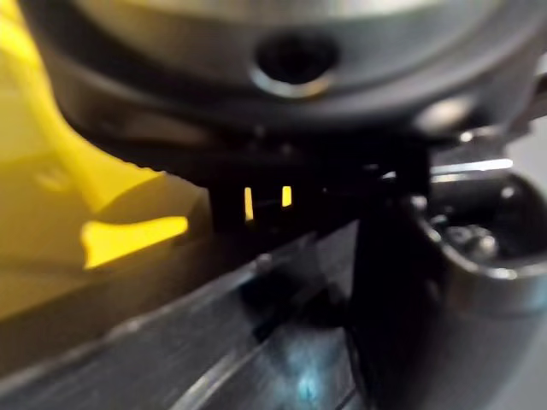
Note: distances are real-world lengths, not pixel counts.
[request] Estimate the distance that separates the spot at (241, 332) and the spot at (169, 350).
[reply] Straight line: 1.6 centimeters.
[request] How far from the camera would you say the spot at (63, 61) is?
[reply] Somewhere near 4.4 centimeters.
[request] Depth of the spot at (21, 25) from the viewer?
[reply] The depth is 9.2 centimeters.
